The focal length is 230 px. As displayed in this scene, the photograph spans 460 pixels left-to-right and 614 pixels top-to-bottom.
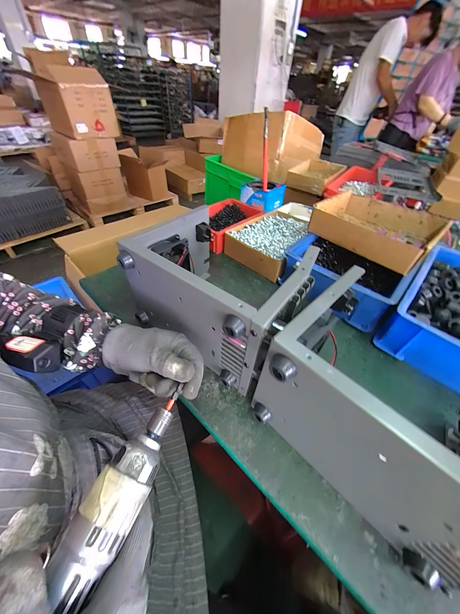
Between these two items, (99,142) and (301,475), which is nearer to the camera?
(301,475)

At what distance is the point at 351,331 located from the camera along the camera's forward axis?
1.360 ft

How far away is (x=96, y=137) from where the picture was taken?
1973 millimetres

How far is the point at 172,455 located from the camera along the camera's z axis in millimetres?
410

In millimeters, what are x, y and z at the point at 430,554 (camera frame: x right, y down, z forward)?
(167, 207, 190)

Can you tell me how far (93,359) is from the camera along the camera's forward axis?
0.280 metres

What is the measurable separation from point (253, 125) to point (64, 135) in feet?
6.462

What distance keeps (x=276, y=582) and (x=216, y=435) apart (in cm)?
73.4

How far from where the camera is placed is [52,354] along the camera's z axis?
25.5 cm

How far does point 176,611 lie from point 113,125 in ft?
9.395

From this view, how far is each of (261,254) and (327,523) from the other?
41.6 centimetres

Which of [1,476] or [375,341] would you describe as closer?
[1,476]

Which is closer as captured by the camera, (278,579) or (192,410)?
(192,410)

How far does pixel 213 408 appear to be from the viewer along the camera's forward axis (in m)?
0.303

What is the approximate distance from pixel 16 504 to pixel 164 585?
0.285 metres

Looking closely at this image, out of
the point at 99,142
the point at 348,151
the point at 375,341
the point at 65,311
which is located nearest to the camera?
the point at 65,311

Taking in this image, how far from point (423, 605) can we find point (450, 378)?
0.269 meters

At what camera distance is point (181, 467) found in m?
0.404

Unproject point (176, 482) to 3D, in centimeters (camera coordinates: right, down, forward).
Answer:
(-9.2, 30.2, 39.2)

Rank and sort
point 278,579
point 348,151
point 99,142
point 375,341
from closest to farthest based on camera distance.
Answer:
point 375,341
point 278,579
point 348,151
point 99,142

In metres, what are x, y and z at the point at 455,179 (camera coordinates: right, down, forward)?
(0.708, -0.400, 0.715)

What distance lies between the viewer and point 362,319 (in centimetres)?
40.6

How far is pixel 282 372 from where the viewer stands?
7.70 inches
